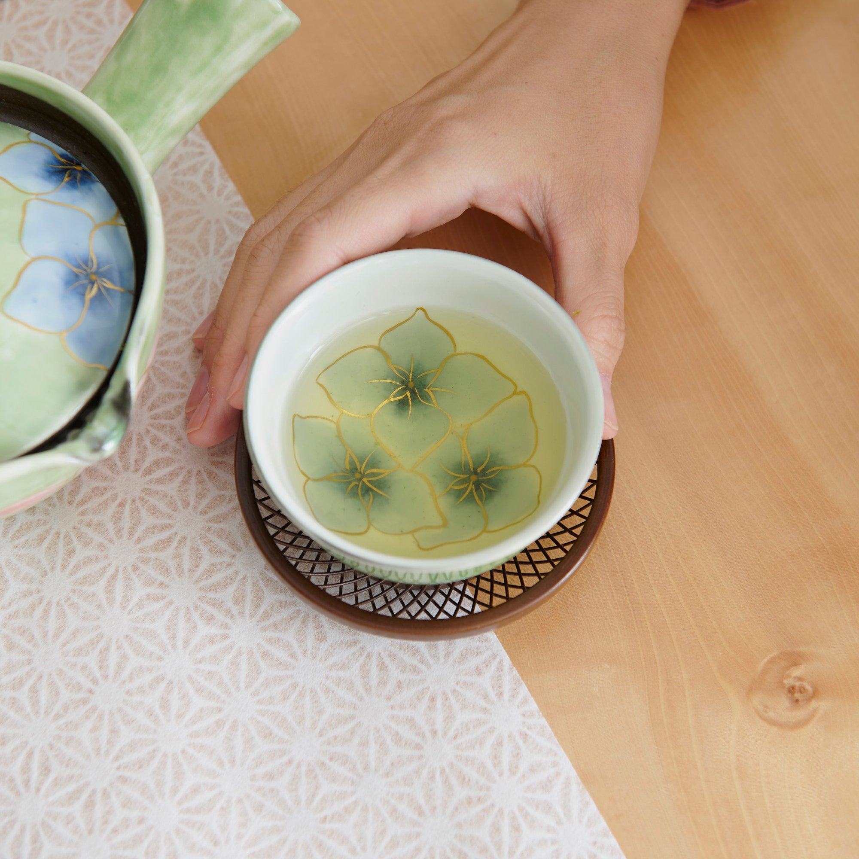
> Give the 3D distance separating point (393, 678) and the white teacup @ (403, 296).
10.8 cm.
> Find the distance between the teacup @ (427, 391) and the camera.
28.3 cm.
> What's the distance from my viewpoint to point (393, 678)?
28.4 cm.
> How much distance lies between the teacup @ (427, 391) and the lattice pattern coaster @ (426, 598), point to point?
5.8 cm.
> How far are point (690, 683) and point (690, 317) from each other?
11.3 cm.
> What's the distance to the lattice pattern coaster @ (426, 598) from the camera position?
27.6 cm.
